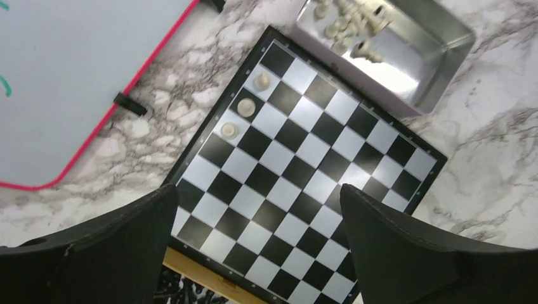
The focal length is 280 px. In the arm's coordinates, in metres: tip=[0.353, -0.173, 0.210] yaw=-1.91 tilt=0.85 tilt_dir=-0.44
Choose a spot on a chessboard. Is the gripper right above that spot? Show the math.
Chessboard: pixel (294, 139)
Where the gripper would land: (246, 167)
Offset right in the image ≈ 0.057 m
Offset up in the image ≈ 0.034 m
Image right, in the arm's axes = (cos(yaw), sin(yaw)) = (cos(-1.91), sin(-1.91)) = (-0.333, -0.943)
Image up, in the arm's axes = (-sin(yaw), cos(yaw)) = (0.943, -0.333)
Move = offset right × image right + offset up × image up = 0.057 × (-0.333, -0.943) + 0.034 × (0.943, -0.333) = (0.013, -0.065) m
Target = tip + move = (0.353, -0.173) + (0.013, -0.065) = (0.366, -0.238) m
Distance to move = √(0.013² + (-0.065)²) = 0.066 m
Lined up (within 0.02 m)? 0.066 ≥ 0.02, so no
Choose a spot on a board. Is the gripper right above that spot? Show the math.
Board: pixel (79, 52)
Where the gripper would land: (246, 167)
Offset right in the image ≈ -0.152 m
Offset up in the image ≈ 0.111 m
Image right, in the arm's axes = (cos(yaw), sin(yaw)) = (cos(-1.91), sin(-1.91)) = (-0.333, -0.943)
Image up, in the arm's axes = (-sin(yaw), cos(yaw)) = (0.943, -0.333)
Move = offset right × image right + offset up × image up = -0.152 × (-0.333, -0.943) + 0.111 × (0.943, -0.333) = (0.155, 0.106) m
Target = tip + move = (0.353, -0.173) + (0.155, 0.106) = (0.508, -0.067) m
Distance to move = √(0.155² + 0.106²) = 0.188 m
Lined up (within 0.02 m)? 0.188 ≥ 0.02, so no
